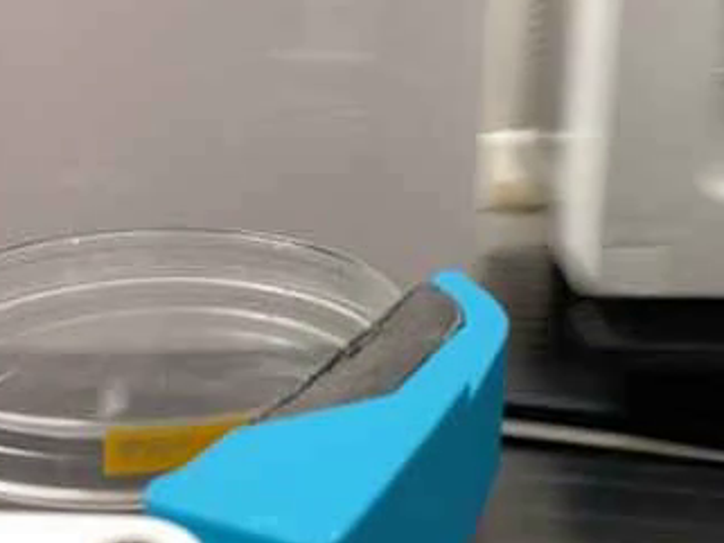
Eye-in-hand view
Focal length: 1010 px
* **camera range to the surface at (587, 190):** 28.8 centimeters.
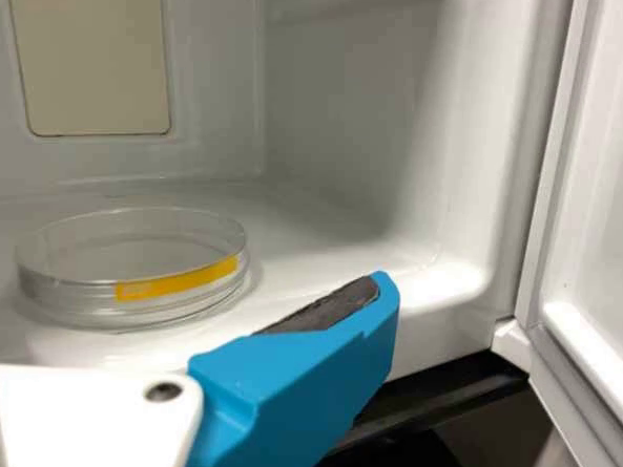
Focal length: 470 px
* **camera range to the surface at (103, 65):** 33.5 centimeters.
